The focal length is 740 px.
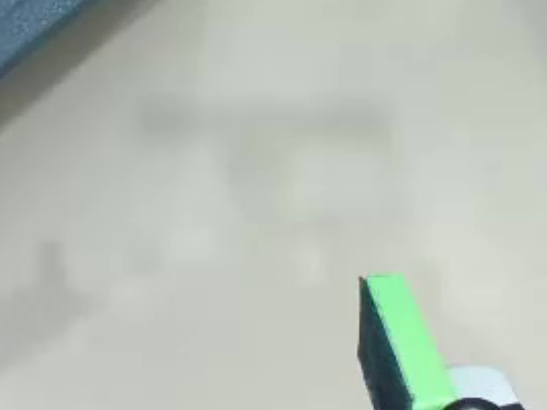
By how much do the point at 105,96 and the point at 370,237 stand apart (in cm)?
10.1

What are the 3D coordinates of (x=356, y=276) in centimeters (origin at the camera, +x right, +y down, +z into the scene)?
(2.8, 2.4, 24.6)

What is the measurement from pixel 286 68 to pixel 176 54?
0.122 feet

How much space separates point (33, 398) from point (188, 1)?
14.9 cm

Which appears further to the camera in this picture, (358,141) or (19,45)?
(358,141)

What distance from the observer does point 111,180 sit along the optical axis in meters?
0.244

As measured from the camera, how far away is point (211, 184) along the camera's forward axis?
244mm

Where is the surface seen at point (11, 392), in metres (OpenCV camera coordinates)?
(-0.090, 0.069, 0.247)

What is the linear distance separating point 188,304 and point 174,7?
0.330ft

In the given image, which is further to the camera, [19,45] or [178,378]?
[178,378]

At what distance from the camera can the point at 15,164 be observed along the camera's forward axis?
0.798 feet

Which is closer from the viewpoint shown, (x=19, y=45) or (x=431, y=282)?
(x=19, y=45)

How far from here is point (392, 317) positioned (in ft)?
0.418

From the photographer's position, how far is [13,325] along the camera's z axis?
0.246m

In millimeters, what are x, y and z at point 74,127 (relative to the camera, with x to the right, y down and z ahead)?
(-67, -26, 243)

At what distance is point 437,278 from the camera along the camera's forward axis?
24.6 cm

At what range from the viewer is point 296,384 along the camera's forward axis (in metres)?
0.247

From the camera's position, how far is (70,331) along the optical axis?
0.246m

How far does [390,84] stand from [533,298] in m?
0.089

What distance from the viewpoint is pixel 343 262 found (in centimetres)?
24.6

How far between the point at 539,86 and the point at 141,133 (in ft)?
0.451
